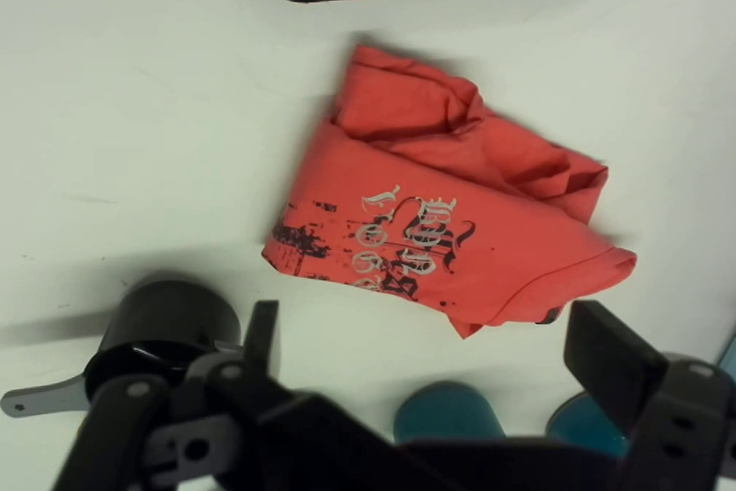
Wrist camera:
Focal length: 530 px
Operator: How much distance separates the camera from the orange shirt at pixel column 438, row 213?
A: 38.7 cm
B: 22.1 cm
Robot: A
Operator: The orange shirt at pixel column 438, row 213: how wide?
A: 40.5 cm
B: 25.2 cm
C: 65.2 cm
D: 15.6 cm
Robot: D
